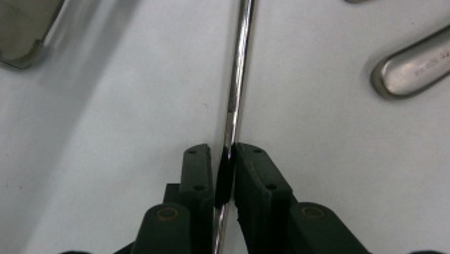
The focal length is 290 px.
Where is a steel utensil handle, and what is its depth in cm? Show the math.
Pixel: (428, 63)
Edges: (422, 39), (442, 76)
Size in the image = sqrt((442 - 422)^2 + (76 - 39)^2) = 42 px
Physical size: about 1.5 cm
Depth = focal length * physical size / size in the image = 290 * 1.5 / 42 = 10.4 cm
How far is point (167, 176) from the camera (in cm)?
11.0
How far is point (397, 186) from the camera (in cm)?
11.2
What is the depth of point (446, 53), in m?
0.106
